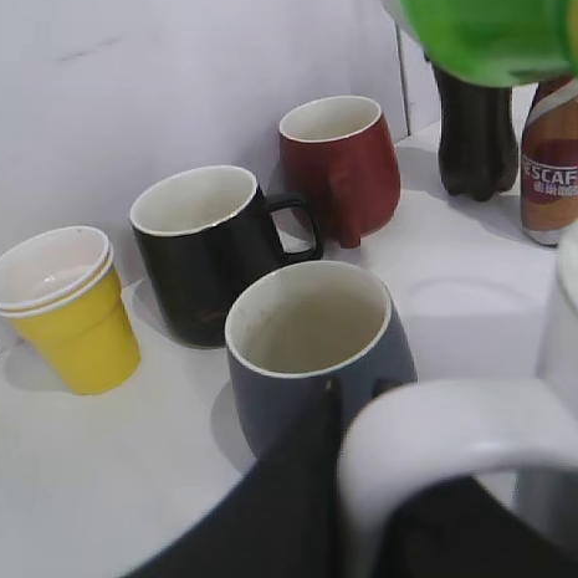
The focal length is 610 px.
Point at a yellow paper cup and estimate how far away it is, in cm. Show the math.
Location: (66, 316)
Endpoints: (19, 243), (138, 362)
Size in the image = √((138 − 19)² + (362 − 243)²) = 168 px
Physical size ≈ 10.1 cm
Depth = focal length × physical size ÷ size in the image = 610 × 10.1 ÷ 168 = 36.7 cm
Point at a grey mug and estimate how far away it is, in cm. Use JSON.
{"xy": [316, 341], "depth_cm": 32.4}
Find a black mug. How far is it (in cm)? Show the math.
Location: (204, 249)
Endpoints: (154, 294), (265, 195)
Size in the image = √((265 − 154)² + (294 − 195)²) = 149 px
Physical size ≈ 9.5 cm
Depth = focal length × physical size ÷ size in the image = 610 × 9.5 ÷ 149 = 38.9 cm
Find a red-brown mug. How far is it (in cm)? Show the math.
Location: (342, 155)
Endpoints: (280, 172), (399, 172)
Size in the image = 399 − 280 = 119 px
Physical size ≈ 9.1 cm
Depth = focal length × physical size ÷ size in the image = 610 × 9.1 ÷ 119 = 46.6 cm
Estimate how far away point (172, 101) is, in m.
0.441
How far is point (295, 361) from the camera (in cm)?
32.2
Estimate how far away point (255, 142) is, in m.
0.499
